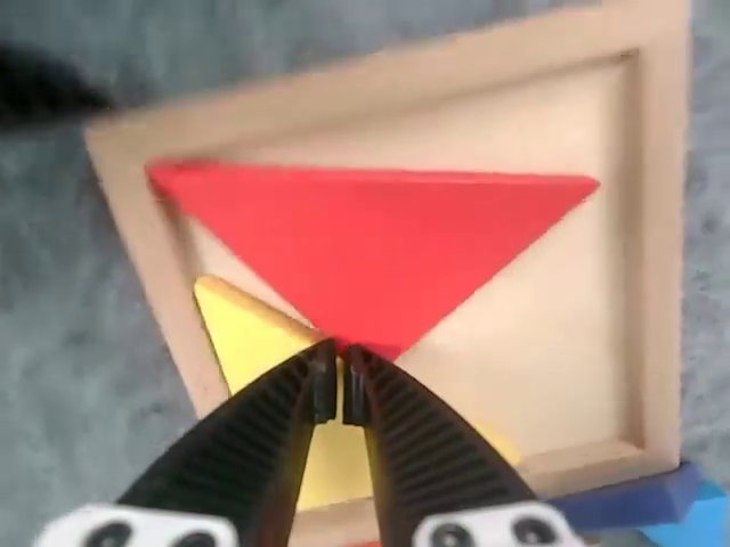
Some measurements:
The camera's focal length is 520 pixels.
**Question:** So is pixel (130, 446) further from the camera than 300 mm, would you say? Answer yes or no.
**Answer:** No

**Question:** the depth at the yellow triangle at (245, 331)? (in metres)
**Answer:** Maybe 0.124 m.

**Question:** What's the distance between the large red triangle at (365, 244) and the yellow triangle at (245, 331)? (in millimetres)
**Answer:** Estimated: 35 mm.

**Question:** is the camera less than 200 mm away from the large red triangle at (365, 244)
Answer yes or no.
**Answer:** Yes

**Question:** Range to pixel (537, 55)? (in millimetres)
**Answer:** 106 mm, roughly.

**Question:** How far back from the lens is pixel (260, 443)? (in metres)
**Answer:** About 0.091 m from the camera.

